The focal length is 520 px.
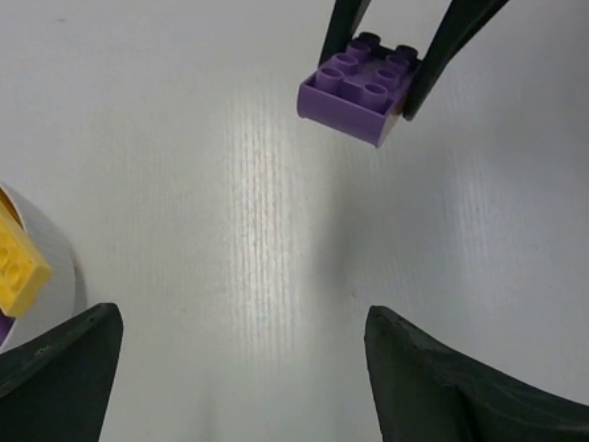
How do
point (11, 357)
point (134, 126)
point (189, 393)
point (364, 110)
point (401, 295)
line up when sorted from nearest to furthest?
1. point (11, 357)
2. point (364, 110)
3. point (189, 393)
4. point (401, 295)
5. point (134, 126)

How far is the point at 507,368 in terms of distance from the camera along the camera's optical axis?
35.4 centimetres

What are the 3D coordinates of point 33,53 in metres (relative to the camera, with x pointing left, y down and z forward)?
(0.213, -0.137, 0.408)

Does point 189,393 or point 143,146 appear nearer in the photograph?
point 189,393

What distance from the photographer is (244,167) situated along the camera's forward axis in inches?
15.24

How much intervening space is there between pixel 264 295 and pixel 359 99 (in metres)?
0.206

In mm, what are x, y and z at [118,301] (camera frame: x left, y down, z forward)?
(127, 57, 356)

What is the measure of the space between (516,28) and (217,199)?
27.8 centimetres

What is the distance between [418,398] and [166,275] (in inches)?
11.33

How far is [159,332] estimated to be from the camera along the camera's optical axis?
35.0 centimetres

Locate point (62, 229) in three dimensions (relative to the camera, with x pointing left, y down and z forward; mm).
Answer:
(173, 6, 369)

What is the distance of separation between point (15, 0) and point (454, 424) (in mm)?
481

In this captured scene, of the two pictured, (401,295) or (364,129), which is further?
(401,295)

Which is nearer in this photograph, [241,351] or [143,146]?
[241,351]

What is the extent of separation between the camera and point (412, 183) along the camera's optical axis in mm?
390

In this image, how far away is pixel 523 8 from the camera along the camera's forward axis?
0.438m

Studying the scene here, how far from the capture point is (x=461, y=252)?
1.235 feet

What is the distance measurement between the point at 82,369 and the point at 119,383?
24.8cm

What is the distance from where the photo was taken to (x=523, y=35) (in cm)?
43.2

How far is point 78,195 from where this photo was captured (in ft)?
1.234

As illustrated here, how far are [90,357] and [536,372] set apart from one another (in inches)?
12.84

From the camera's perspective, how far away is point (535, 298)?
36.9cm

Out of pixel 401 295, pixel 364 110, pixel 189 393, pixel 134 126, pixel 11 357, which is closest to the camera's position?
pixel 11 357
